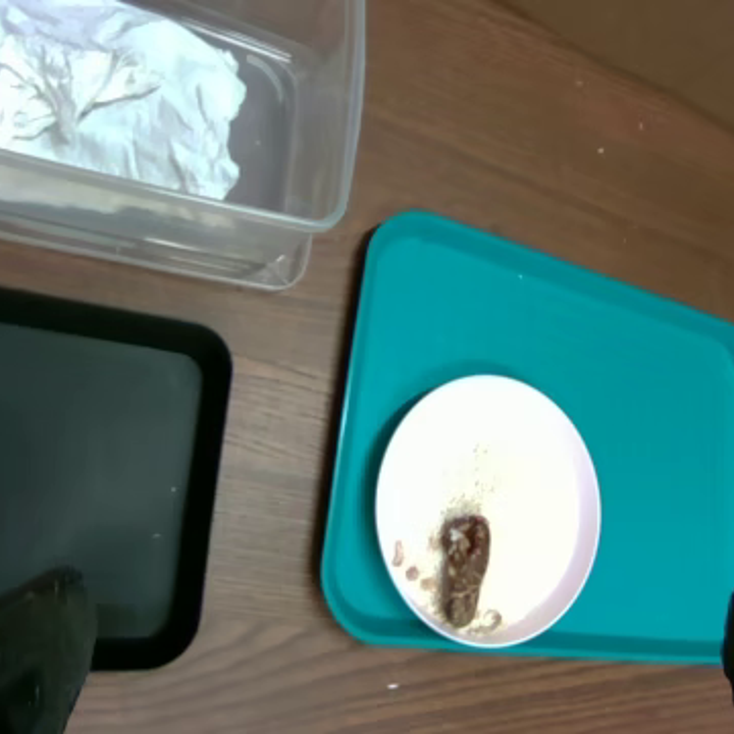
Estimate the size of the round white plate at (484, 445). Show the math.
Actual span ≈ 18.6 cm
Edge pixels: (488, 376), (488, 647)
Span in the image = 647 - 376 = 271 px
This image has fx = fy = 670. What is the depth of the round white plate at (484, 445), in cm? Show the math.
Distance = focal length * actual span / span in the image = 670 * 18.6 / 271 = 46.0 cm
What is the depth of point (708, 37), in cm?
59.5
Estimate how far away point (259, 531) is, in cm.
40.9
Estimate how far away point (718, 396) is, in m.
0.618
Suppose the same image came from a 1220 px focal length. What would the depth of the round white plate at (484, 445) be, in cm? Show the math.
Distance = focal length * actual span / span in the image = 1220 * 18.6 / 271 = 83.7 cm
